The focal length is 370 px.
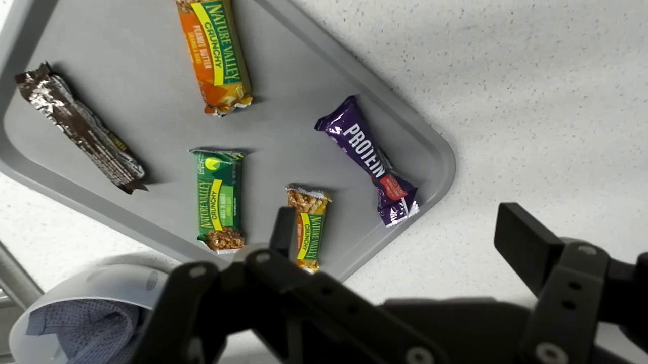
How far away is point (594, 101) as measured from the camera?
1.249ft

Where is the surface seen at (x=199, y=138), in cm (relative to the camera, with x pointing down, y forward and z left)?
(-3.9, 37.1, 12.8)

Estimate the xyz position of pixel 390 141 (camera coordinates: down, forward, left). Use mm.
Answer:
(-38, 387, -66)

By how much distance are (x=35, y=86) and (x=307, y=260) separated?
307mm

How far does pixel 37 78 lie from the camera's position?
312 mm

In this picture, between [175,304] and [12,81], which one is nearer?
[175,304]

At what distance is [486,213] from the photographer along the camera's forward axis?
0.450 m

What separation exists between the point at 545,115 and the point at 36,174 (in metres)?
0.524

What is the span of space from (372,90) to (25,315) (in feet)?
1.335

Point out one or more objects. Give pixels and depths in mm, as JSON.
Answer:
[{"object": "brown bar", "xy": [83, 128], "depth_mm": 329}, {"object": "purple protein bar", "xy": [366, 151], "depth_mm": 359}, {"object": "larger orange bar", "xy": [215, 55], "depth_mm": 305}, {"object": "green bar", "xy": [219, 197], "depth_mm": 383}, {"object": "smaller orange bar", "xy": [310, 237], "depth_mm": 414}]

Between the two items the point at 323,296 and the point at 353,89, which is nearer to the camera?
the point at 323,296

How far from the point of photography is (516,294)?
0.533m

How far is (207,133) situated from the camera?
369 millimetres

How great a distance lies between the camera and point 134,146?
371mm

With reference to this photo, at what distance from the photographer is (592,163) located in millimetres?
421

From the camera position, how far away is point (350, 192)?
417mm

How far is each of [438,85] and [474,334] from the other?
1.032 ft

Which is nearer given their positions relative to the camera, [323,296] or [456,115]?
[323,296]
